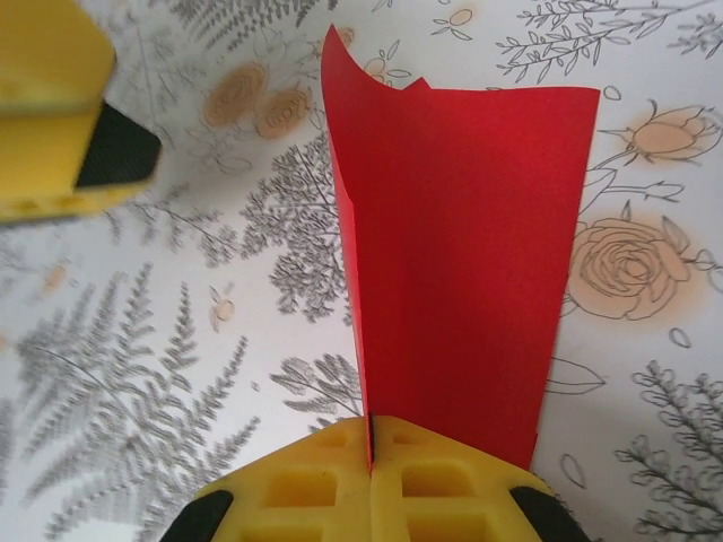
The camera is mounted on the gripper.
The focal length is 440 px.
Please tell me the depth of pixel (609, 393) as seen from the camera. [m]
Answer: 0.097 m
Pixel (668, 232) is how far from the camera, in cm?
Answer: 10.4 cm
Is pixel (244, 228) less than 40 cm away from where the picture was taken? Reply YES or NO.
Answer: YES
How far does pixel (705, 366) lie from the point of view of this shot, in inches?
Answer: 3.6 in
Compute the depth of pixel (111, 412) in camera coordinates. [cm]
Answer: 16.6 cm
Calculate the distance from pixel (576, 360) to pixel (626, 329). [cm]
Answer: 1.3 cm
